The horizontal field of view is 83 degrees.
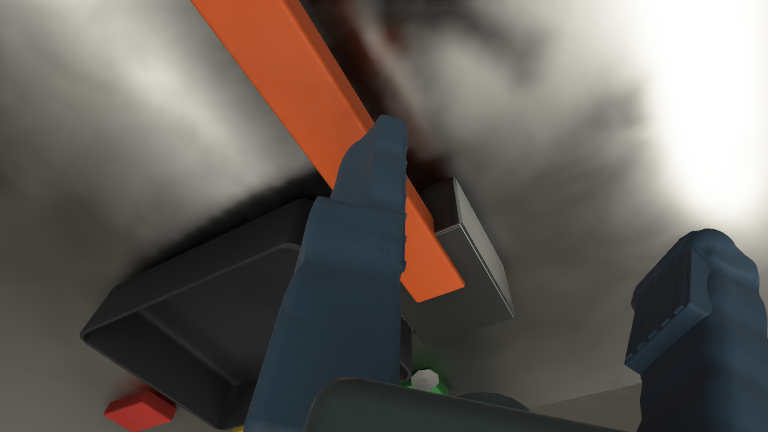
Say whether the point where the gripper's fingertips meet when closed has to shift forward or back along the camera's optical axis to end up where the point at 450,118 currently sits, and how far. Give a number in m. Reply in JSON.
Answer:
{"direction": "forward", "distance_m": 0.077}

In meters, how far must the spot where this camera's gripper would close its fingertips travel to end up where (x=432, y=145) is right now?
0.09

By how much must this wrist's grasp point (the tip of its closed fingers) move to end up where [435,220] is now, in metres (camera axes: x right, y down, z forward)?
(0.022, 0.021, 0.074)

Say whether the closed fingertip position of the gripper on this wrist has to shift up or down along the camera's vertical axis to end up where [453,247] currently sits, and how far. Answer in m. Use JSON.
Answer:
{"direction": "down", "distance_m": 0.035}

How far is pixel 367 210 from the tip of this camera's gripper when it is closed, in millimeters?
59

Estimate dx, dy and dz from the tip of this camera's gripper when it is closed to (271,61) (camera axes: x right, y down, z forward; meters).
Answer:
(-0.047, -0.040, 0.015)

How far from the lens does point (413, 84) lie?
216 millimetres

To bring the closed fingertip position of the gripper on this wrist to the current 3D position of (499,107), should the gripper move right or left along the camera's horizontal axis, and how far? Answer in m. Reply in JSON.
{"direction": "right", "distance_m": 0.055}

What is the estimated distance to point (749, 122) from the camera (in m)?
0.22

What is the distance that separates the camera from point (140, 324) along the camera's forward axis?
32.4 cm

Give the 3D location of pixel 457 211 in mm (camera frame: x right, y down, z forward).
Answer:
(37, -2, 220)

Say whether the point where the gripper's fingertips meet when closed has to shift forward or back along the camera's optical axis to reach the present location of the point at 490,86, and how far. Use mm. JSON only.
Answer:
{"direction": "forward", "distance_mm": 66}

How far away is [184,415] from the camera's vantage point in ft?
1.41

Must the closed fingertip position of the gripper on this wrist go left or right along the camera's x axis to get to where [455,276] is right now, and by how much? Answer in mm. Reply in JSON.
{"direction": "right", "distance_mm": 34}

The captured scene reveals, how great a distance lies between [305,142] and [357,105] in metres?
0.03

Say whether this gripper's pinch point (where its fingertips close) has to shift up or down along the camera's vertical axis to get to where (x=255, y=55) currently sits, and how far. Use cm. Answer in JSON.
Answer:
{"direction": "up", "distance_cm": 4.2}

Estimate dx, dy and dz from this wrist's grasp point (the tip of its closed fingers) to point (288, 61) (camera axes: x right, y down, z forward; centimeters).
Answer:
(-4.0, -4.0, 1.5)

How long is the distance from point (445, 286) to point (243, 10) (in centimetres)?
16.0

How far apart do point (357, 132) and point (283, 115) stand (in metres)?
0.03

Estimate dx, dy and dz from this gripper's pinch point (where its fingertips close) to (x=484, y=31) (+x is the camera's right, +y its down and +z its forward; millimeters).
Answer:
(42, -67, 50)
